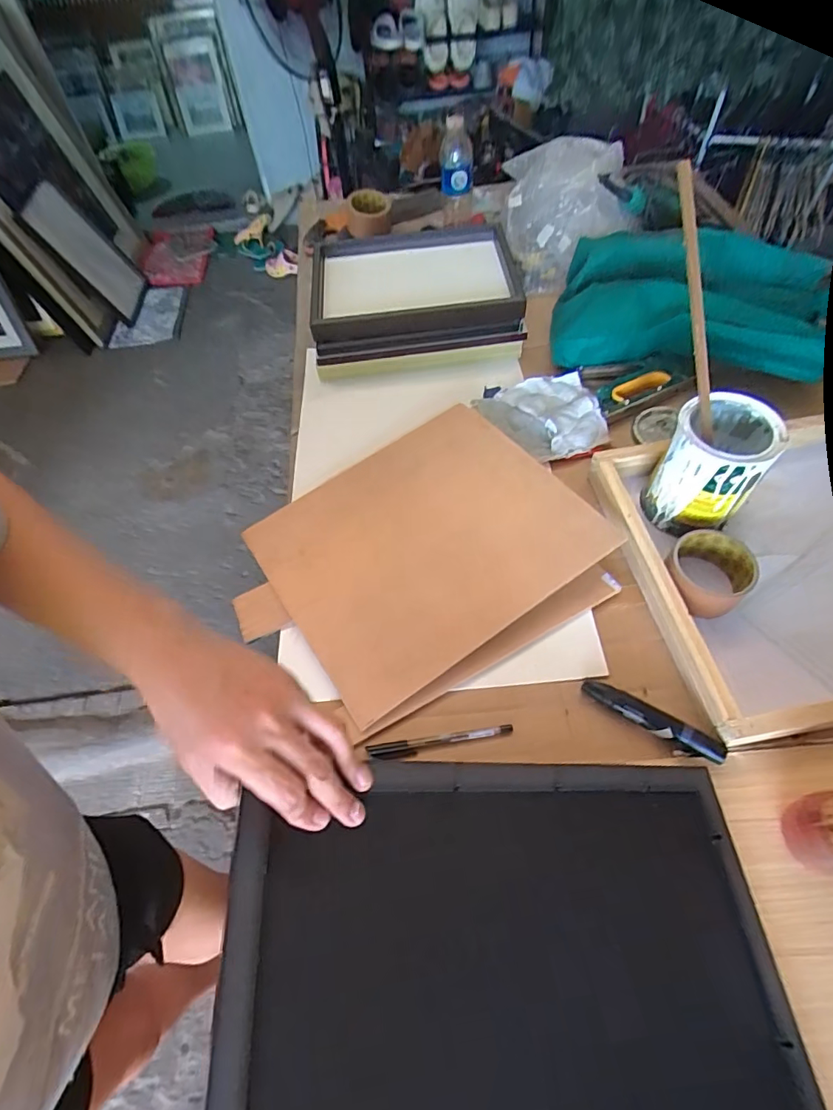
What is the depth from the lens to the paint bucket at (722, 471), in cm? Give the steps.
Opposite edges: (741, 393), (677, 534)
Actual span across the view ≈ 17.7 cm
Span in the image = √((741 - 677)² + (534 - 393)²) = 155 px
Focal length ≈ 520 px
Distance = focal length × actual span / span in the image = 520 × 17.7 / 155 = 59.4 cm
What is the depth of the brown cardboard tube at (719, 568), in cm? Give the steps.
Opposite edges: (667, 570), (759, 570)
Actual span across the view ≈ 9.9 cm
Span in the image = 759 - 667 = 92 px
Distance = focal length × actual span / span in the image = 520 × 9.9 / 92 = 56.0 cm
